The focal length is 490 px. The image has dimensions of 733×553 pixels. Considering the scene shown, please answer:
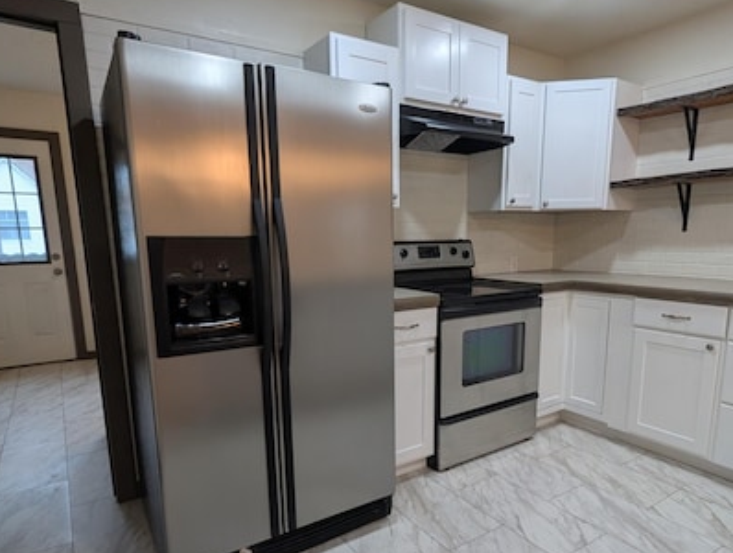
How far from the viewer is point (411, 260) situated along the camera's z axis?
2906 millimetres

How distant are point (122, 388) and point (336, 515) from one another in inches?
45.3

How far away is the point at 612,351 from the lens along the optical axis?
2667mm

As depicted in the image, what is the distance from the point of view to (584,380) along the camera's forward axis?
9.22 feet

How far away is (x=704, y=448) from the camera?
2280mm

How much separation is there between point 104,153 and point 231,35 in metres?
0.80

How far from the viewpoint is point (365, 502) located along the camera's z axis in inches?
76.1

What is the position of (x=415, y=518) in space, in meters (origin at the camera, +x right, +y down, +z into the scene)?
(0.22, 1.06, 2.03)

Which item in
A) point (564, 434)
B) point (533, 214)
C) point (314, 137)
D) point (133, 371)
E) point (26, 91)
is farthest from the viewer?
point (26, 91)

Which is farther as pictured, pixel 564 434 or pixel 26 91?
pixel 26 91

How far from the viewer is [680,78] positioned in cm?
296

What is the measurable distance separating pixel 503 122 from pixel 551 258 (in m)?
1.27

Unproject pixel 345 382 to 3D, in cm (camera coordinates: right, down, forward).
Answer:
(-8, 41, 185)

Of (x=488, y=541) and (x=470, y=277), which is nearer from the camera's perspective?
(x=488, y=541)

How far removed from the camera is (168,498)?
1.55m

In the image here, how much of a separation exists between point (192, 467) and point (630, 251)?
297 cm

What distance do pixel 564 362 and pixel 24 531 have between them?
2.86m

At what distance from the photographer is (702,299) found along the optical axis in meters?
2.27

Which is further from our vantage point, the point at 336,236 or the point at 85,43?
the point at 85,43

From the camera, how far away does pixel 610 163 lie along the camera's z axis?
9.77ft

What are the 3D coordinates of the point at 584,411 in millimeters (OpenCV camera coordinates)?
(1322, 822, 2821)

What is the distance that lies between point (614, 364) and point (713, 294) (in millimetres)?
647

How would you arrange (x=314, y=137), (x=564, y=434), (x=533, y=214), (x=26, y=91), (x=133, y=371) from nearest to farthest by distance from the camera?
1. (x=314, y=137)
2. (x=133, y=371)
3. (x=564, y=434)
4. (x=533, y=214)
5. (x=26, y=91)
